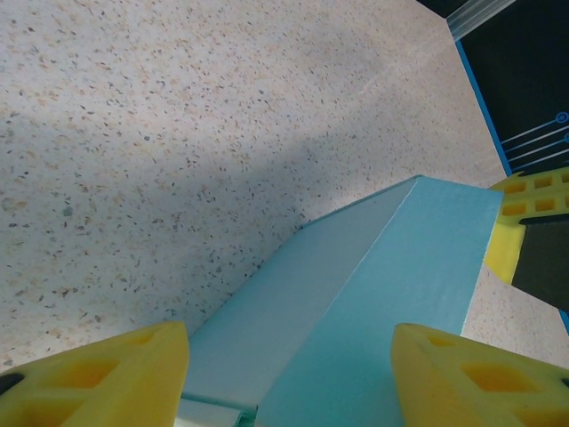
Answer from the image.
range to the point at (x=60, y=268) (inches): 6
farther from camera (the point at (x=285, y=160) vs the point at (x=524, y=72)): point at (x=524, y=72)
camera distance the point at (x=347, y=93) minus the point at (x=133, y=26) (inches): 5
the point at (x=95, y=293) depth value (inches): 7
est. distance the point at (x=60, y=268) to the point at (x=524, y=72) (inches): 30
